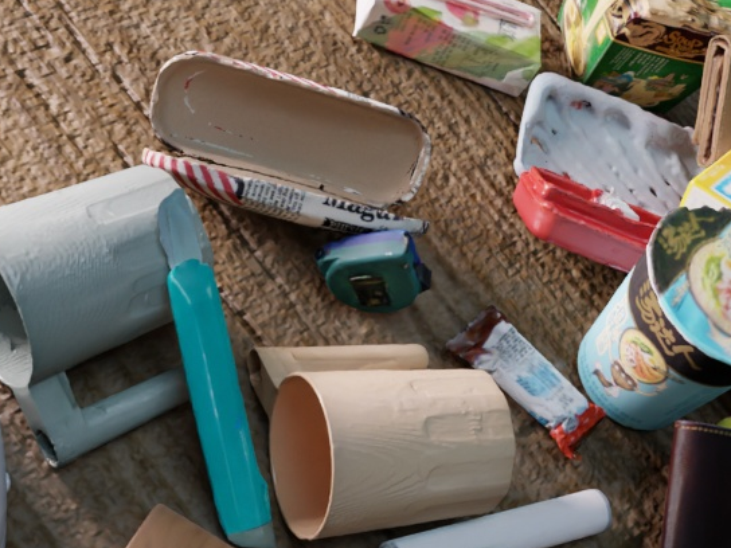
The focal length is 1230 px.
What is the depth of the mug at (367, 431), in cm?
64.9
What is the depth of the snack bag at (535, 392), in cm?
73.2
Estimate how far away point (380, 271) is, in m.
0.683
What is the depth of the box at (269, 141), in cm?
69.4
